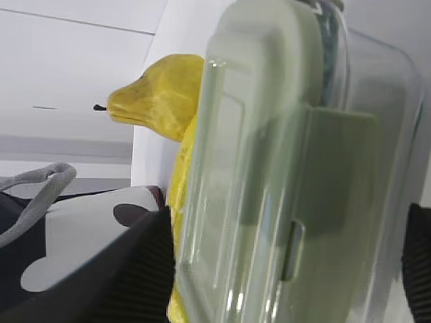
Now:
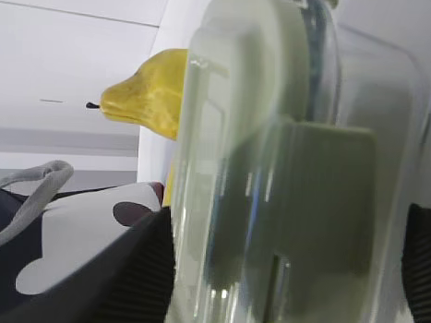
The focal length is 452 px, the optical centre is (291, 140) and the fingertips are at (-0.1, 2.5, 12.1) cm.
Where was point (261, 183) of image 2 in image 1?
[282, 159]
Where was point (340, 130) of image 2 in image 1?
[349, 114]
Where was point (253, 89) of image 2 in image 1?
[275, 80]
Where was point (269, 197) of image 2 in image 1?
[289, 170]
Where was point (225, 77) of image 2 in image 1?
[247, 73]
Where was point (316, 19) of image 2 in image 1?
[329, 23]
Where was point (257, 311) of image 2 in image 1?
[277, 269]
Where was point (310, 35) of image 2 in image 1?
[324, 37]
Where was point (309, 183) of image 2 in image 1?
[322, 159]
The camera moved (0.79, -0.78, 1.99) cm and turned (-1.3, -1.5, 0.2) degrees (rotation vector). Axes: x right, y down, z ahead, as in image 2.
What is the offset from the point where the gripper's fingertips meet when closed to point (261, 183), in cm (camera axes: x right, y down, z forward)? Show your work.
In image 1: (282, 159)
Lens distortion: small
Corrected for the turn = (282, 159) rotated by (1.3, 1.5, -0.2) degrees = (294, 149)
Disparity in y = 149 - 183 = -34 px
Pixels from centre = 149 - 140 = 9 px
Depth = (focal length * move down - pixels from centre * move ahead) / disparity = (452 * (-0.78) - 9 * 1.99) / (-34) = (-352.56 - 17.91) / (-34) = -370.47 / (-34) = 10.9 cm
Right of the camera = (x - centre x) * depth / focal length = (261 - 291) * 10.9 / 452 = -0.7 cm
Down from the camera = (y - centre y) * depth / focal length = (183 - 140) * 10.9 / 452 = 1.0 cm
Offset = (right, down, depth) - fingertips = (-0.7, 1.0, 10.9) - (-0.1, 2.5, 12.1) = (-0.6, -1.5, -1.2) cm
Would the fingertips close on that exact spot? no
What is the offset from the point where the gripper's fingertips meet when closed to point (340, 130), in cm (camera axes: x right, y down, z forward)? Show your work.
In image 1: (349, 114)
Lens distortion: small
Corrected for the turn = (349, 114) rotated by (1.3, 1.5, -0.2) degrees = (361, 103)
Disparity in y = 103 - 130 = -27 px
Pixels from centre = 103 - 140 = -37 px
Depth = (focal length * move down - pixels from centre * move ahead) / disparity = (452 * (-0.78) - (-37) * 1.99) / (-27) = (-352.56 - (-73.63)) / (-27) = -278.93 / (-27) = 10.3 cm
Right of the camera = (x - centre x) * depth / focal length = (340 - 291) * 10.3 / 452 = 1.1 cm
Down from the camera = (y - centre y) * depth / focal length = (130 - 140) * 10.3 / 452 = -0.2 cm
Offset = (right, down, depth) - fingertips = (1.1, -0.2, 10.3) - (-0.1, 2.5, 12.1) = (1.2, -2.7, -1.8) cm
Would the fingertips close on that exact spot? no
